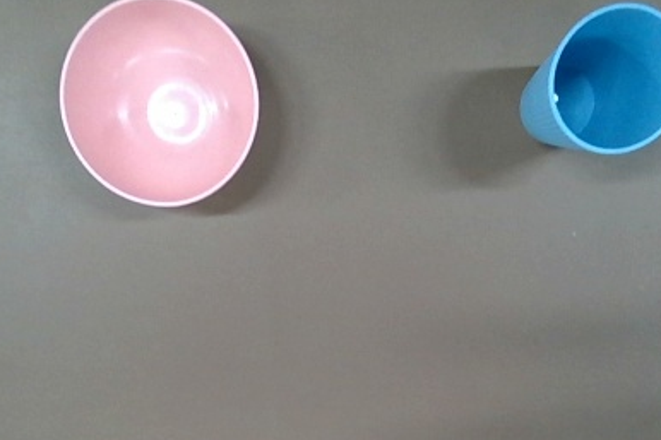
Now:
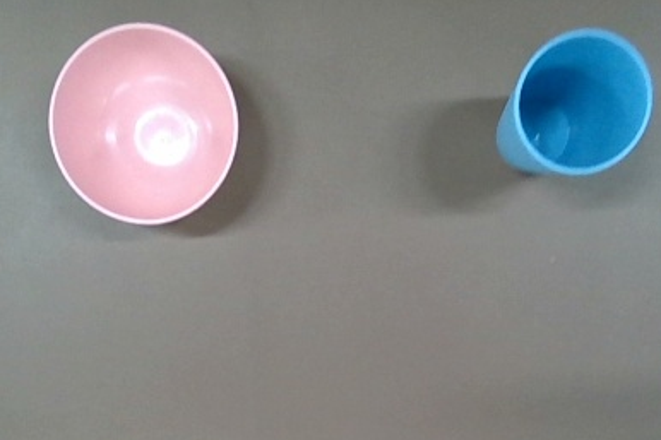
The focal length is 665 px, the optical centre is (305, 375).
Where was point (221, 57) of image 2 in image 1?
[238, 27]
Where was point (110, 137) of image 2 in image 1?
[122, 114]
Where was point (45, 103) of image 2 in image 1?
[53, 76]
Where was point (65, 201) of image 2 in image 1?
[76, 180]
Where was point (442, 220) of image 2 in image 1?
[464, 195]
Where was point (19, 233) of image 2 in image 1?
[29, 214]
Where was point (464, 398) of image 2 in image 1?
[485, 373]
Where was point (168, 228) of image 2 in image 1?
[184, 208]
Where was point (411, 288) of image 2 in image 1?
[433, 265]
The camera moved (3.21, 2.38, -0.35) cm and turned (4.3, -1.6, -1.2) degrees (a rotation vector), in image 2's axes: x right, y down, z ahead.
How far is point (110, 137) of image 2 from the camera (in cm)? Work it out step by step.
Same point in image 1: (122, 114)
Lens distortion: small
Corrected for the turn = (122, 114) rotated by (-4.3, 1.6, 1.2) degrees = (151, 168)
Disparity in x = 151 - 110 = 41 px
Pixels from centre = 151 - 305 = -154 px
Depth = (focal length * move right - pixels from centre * move ahead) / disparity = (665 * 3.21 - (-154) * (-0.35)) / 41 = (2134.65 - 53.9) / 41 = 2080.75 / 41 = 50.8 cm
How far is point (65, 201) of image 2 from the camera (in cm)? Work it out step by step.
Same point in image 1: (76, 180)
Lens distortion: small
Corrected for the turn = (76, 180) rotated by (-4.3, 1.6, 1.2) degrees = (104, 230)
Disparity in x = 104 - 65 = 39 px
Pixels from centre = 104 - 305 = -201 px
Depth = (focal length * move right - pixels from centre * move ahead) / disparity = (665 * 3.21 - (-201) * (-0.35)) / 39 = (2134.65 - 70.35) / 39 = 2064.3 / 39 = 52.9 cm
